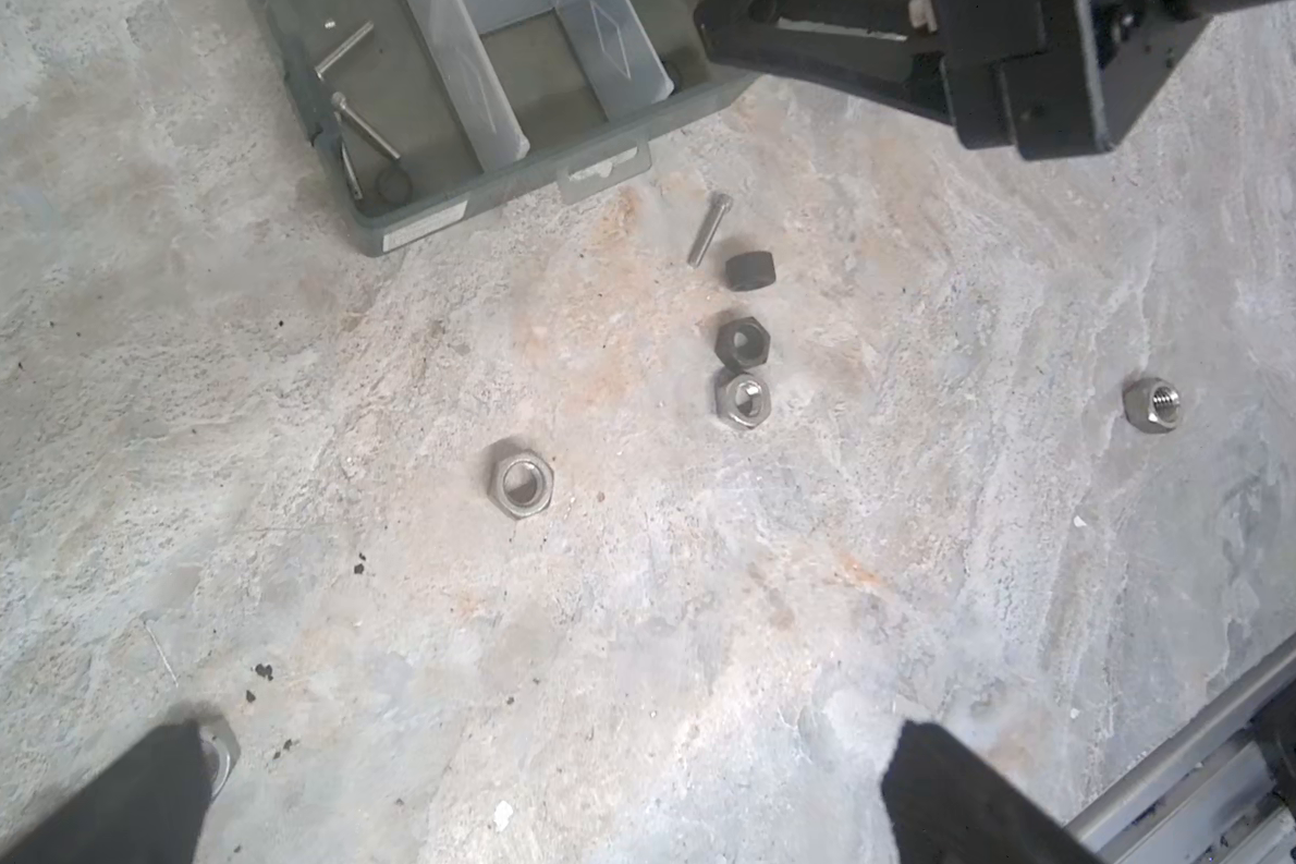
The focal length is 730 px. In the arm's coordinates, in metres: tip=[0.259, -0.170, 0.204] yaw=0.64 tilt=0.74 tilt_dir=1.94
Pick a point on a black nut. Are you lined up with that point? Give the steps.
Black nut: at (738, 342)
Going straight down, the gripper lands at: (420, 607)
Gap right in the image ~ 0.137 m
Gap up in the image ~ 0.101 m
Image right, in the arm's axes = (cos(yaw), sin(yaw)) = (cos(0.64), sin(0.64)) = (0.802, 0.597)
Image up, in the arm's axes = (-sin(yaw), cos(yaw)) = (-0.597, 0.802)
Move = gap right * image right + gap up * image up = 0.137 * (0.802, 0.597) + 0.101 * (-0.597, 0.802) = (0.050, 0.163) m
New position = tip + move = (0.259, -0.170) + (0.050, 0.163) = (0.309, -0.007) m
Distance to move = sqrt(0.050**2 + 0.163**2) = 0.170 m
Lined up (within 0.02 m)? 0.170 >= 0.02, so no
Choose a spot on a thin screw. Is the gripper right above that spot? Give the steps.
Thin screw: at (717, 202)
Going straight down, the gripper lands at: (420, 607)
Gap right in the image ~ 0.129 m
Gap up in the image ~ 0.163 m
Image right, in the arm's axes = (cos(yaw), sin(yaw)) = (cos(0.64), sin(0.64)) = (0.802, 0.597)
Image up, in the arm's axes = (-sin(yaw), cos(yaw)) = (-0.597, 0.802)
Move = gap right * image right + gap up * image up = 0.129 * (0.802, 0.597) + 0.163 * (-0.597, 0.802) = (0.006, 0.208) m
New position = tip + move = (0.259, -0.170) + (0.006, 0.208) = (0.265, 0.038) m
Distance to move = sqrt(0.006**2 + 0.208**2) = 0.208 m
Lined up (within 0.02 m)? 0.208 >= 0.02, so no
